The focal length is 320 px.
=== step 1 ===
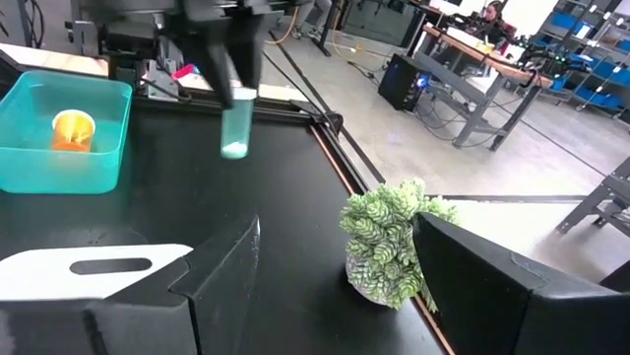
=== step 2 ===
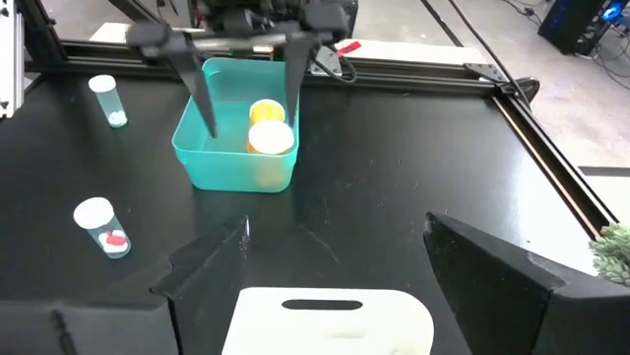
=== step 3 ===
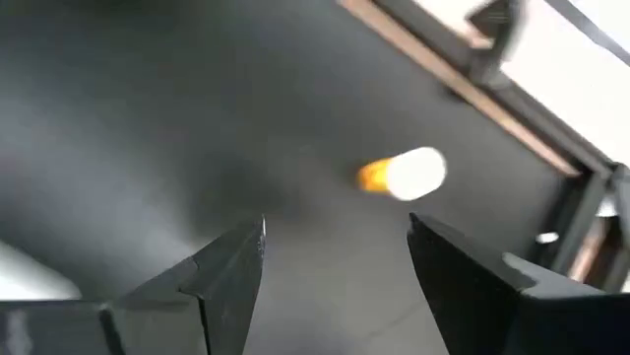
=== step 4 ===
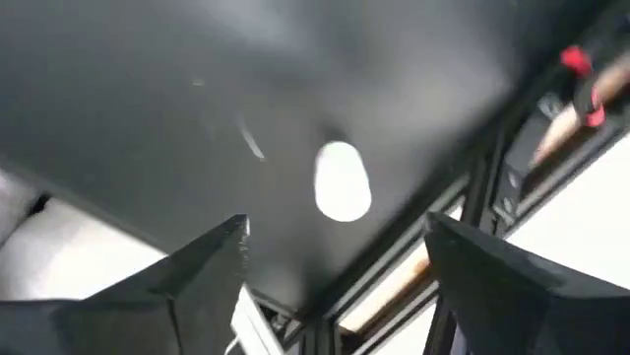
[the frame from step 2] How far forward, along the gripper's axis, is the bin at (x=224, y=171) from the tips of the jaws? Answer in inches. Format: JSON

{"estimate_in": 8.4}

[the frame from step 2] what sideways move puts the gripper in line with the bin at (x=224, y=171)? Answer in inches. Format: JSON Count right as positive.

{"right_in": -4.0}

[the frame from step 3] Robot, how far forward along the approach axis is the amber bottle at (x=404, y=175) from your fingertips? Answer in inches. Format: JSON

{"estimate_in": 3.2}

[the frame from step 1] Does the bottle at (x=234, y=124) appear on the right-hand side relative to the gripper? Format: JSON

{"estimate": false}

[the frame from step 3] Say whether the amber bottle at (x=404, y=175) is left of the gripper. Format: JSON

{"estimate": false}

